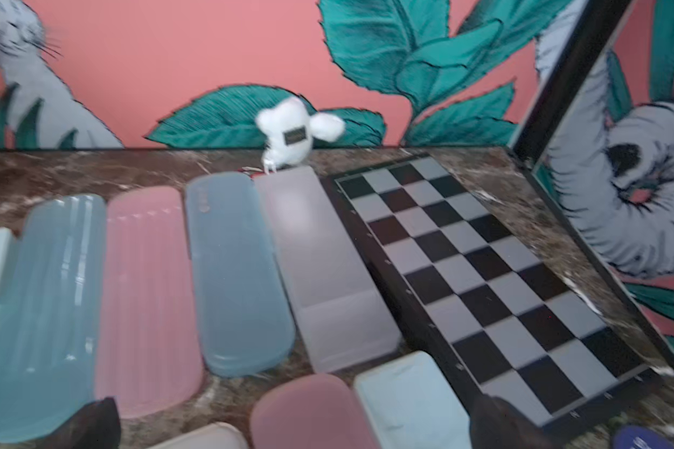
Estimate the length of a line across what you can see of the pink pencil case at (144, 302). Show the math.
Physical span ≈ 7.3 cm
Edge pixels: (101, 307), (193, 297)
Span in pixels = √((193 - 101)² + (307 - 297)²) = 93 px
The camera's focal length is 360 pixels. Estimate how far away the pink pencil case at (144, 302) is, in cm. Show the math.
Distance = focal length × physical span / span in pixels = 360 × 7.3 / 93 = 28.3 cm
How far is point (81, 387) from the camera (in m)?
0.25
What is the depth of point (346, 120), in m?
0.51
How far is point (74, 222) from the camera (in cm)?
35.0
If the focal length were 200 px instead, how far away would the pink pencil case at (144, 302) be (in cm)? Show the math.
Distance = focal length × physical span / span in pixels = 200 × 7.3 / 93 = 15.7 cm
